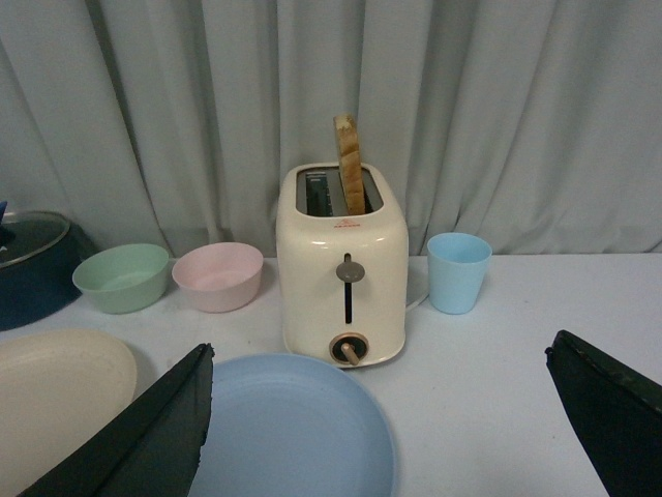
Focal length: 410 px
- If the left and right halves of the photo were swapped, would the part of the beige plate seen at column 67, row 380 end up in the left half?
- no
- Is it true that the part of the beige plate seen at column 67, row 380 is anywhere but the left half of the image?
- no
